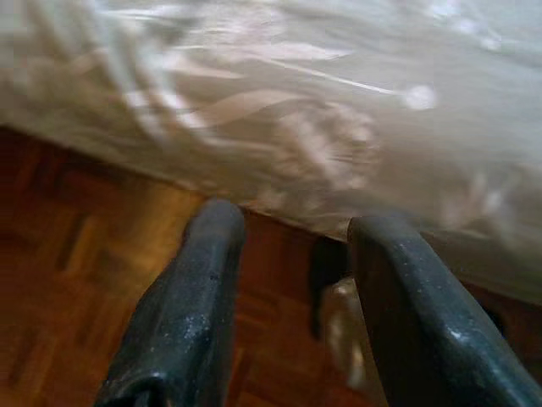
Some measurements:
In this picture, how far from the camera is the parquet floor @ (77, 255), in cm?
82.6 centimetres
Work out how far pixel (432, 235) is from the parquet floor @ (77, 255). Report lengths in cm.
81.4 centimetres
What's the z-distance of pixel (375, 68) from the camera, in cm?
25.7 centimetres
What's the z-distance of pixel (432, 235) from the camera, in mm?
296 millimetres
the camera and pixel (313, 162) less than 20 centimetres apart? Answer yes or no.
No
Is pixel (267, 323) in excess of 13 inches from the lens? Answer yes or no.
Yes
